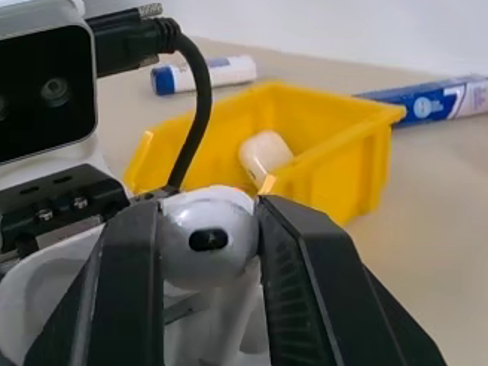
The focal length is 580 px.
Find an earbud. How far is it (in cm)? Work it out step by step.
Position in the image: (207, 241)
Opposite edges: (208, 188), (208, 289)
Size in pixels = 289 − 188 = 101 px
Physical size ≈ 1.7 cm
Distance = focal length × physical size / size in pixels = 580 × 1.7 / 101 = 9.8 cm
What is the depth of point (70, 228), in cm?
16.5
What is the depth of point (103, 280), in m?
0.071
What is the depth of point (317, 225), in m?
0.082
